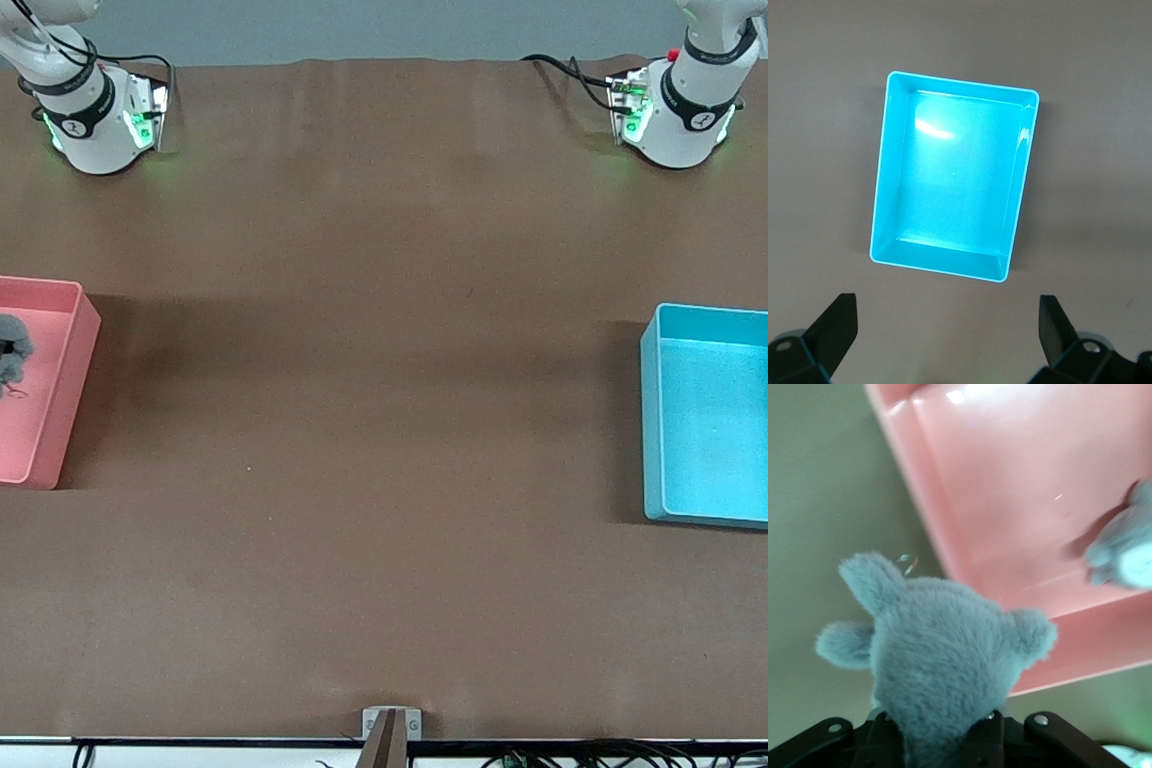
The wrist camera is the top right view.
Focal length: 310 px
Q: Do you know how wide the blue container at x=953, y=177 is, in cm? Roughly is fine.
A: 25 centimeters.
